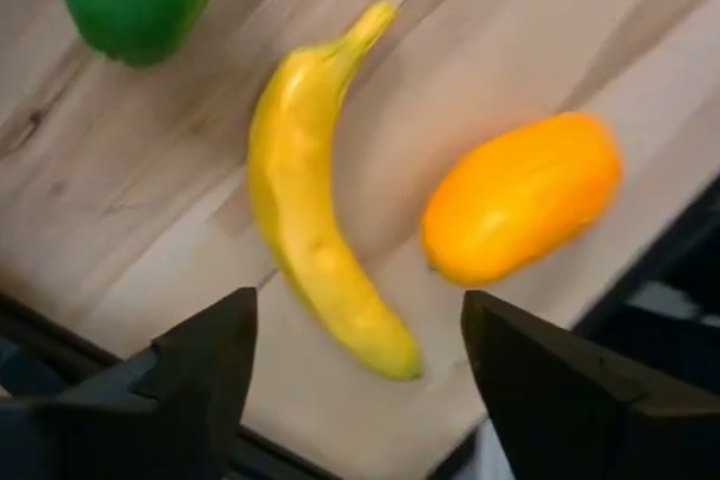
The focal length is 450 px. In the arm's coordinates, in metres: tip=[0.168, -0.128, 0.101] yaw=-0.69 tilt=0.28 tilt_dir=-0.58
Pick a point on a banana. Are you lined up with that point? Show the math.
Banana: pixel (318, 216)
Spot straight below the gripper: (294, 212)
Error right in the image ≈ 0.011 m
Error up in the image ≈ -0.004 m
Image right, in the arm's axes = (cos(yaw), sin(yaw)) = (cos(-0.69), sin(-0.69)) = (0.771, -0.637)
Image up, in the arm's axes = (-sin(yaw), cos(yaw)) = (0.637, 0.771)
Move = error right × image right + error up × image up = 0.011 × (0.771, -0.637) + (-0.004) × (0.637, 0.771) = (0.006, -0.010) m
New position = tip + move = (0.168, -0.128) + (0.006, -0.010) = (0.174, -0.138) m
Distance to move = √(0.006² + (-0.010)²) = 0.012 m
Lined up (within 0.02 m)? 0.012 < 0.02, so yes
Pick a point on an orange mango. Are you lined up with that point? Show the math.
Orange mango: pixel (521, 194)
Spot straight below the gripper: (294, 212)
Error right in the image ≈ 0.099 m
Error up in the image ≈ 0.006 m
Image right, in the arm's axes = (cos(yaw), sin(yaw)) = (cos(-0.69), sin(-0.69)) = (0.771, -0.637)
Image up, in the arm's axes = (-sin(yaw), cos(yaw)) = (0.637, 0.771)
Move = error right × image right + error up × image up = 0.099 × (0.771, -0.637) + 0.006 × (0.637, 0.771) = (0.080, -0.058) m
New position = tip + move = (0.168, -0.128) + (0.080, -0.058) = (0.248, -0.186) m
Distance to move = √(0.080² + (-0.058)²) = 0.099 m
Lined up (within 0.02 m)? 0.099 ≥ 0.02, so no
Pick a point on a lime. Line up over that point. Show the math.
Lime: pixel (137, 10)
Spot straight below the gripper: (294, 212)
Error right in the image ≈ -0.052 m
Error up in the image ≈ 0.076 m
Image right, in the arm's axes = (cos(yaw), sin(yaw)) = (cos(-0.69), sin(-0.69)) = (0.771, -0.637)
Image up, in the arm's axes = (-sin(yaw), cos(yaw)) = (0.637, 0.771)
Move = error right × image right + error up × image up = -0.052 × (0.771, -0.637) + 0.076 × (0.637, 0.771) = (0.008, 0.092) m
New position = tip + move = (0.168, -0.128) + (0.008, 0.092) = (0.176, -0.036) m
Distance to move = √(0.008² + 0.092²) = 0.092 m
Lined up to begin with (within 0.02 m)? 0.092 ≥ 0.02, so no
